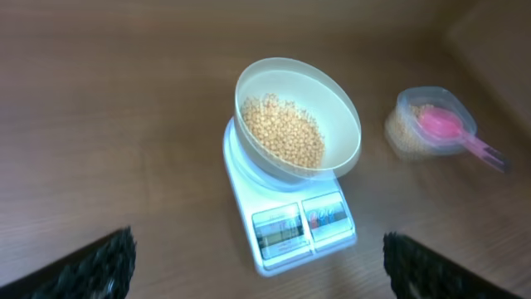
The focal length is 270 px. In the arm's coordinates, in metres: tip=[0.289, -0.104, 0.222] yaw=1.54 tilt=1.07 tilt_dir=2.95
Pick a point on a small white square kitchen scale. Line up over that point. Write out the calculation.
Small white square kitchen scale: at (297, 221)
Spot straight below the gripper: (200, 298)
Gap right in the image: about 0.108 m
Gap up in the image: about 0.089 m
Image right, in the arm's axes = (cos(yaw), sin(yaw)) = (cos(1.54), sin(1.54)) = (0.031, 1.000)
Image up, in the arm's axes = (-sin(yaw), cos(yaw)) = (-1.000, 0.031)
Move = gap right * image right + gap up * image up = 0.108 * (0.031, 1.000) + 0.089 * (-1.000, 0.031) = (-0.086, 0.111) m
Goal = tip + move = (0.289, -0.104) + (-0.086, 0.111) = (0.203, 0.007) m
Distance to move = sqrt((-0.086)^2 + 0.111^2) = 0.140 m
Lined up before the move (within 0.02 m)? 0.140 >= 0.02, so no
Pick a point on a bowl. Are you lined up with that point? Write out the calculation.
Bowl: at (284, 77)
Spot straight below the gripper: (200, 298)
Gap right in the image: about 0.072 m
Gap up in the image: about 0.270 m
Image right, in the arm's axes = (cos(yaw), sin(yaw)) = (cos(1.54), sin(1.54)) = (0.031, 1.000)
Image up, in the arm's axes = (-sin(yaw), cos(yaw)) = (-1.000, 0.031)
Move = gap right * image right + gap up * image up = 0.072 * (0.031, 1.000) + 0.270 * (-1.000, 0.031) = (-0.268, 0.080) m
Goal = tip + move = (0.289, -0.104) + (-0.268, 0.080) = (0.021, -0.024) m
Distance to move = sqrt((-0.268)^2 + 0.080^2) = 0.280 m
Lined up (within 0.02 m)? 0.280 >= 0.02, so no
